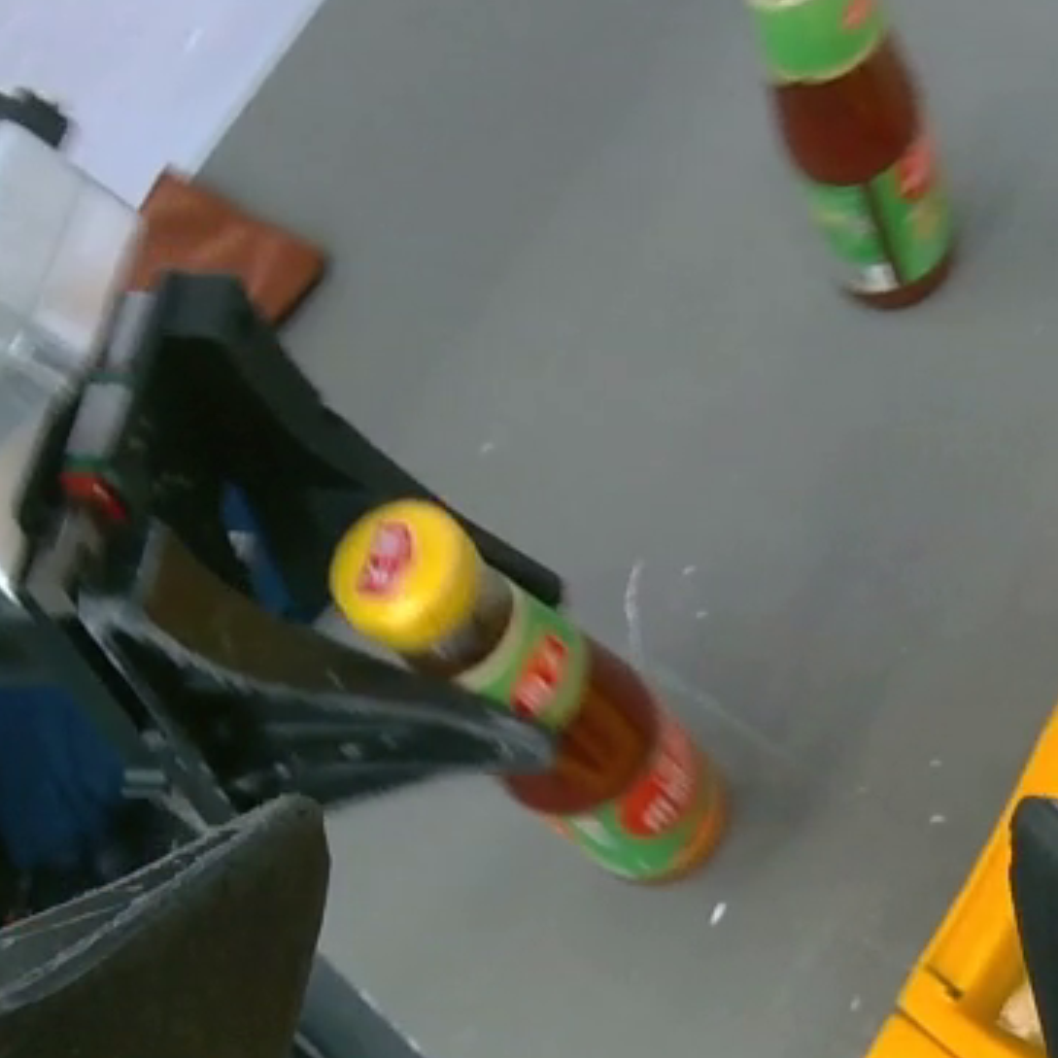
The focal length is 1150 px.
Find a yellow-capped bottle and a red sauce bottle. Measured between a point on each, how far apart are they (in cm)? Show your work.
Yellow-capped bottle: at (628, 788), depth ≈ 32.7 cm
Red sauce bottle: at (849, 118), depth ≈ 38.9 cm
Offset in the image plane ≈ 23.4 cm
Depth offset = 38.9 - 32.7 = 6.2 cm
Distance = sqrt(offset in the image plane^2 + depth offset^2) = sqrt(23.4^2 + 6.2^2) = 24.2 cm
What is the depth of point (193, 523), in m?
0.256
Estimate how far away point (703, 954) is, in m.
0.433
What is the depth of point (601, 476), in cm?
51.5
